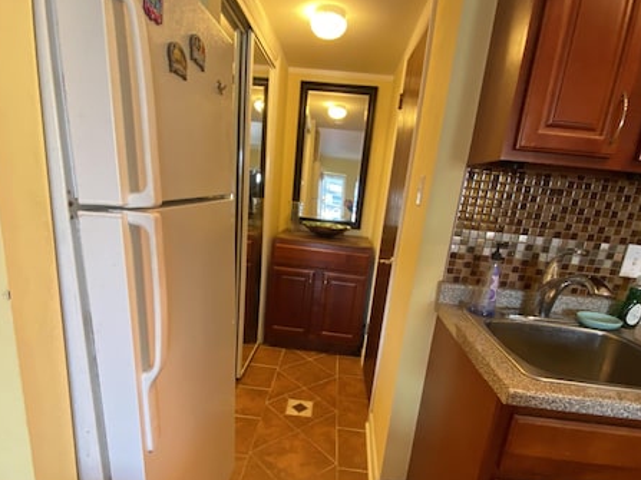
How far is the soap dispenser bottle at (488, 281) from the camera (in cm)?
132.5
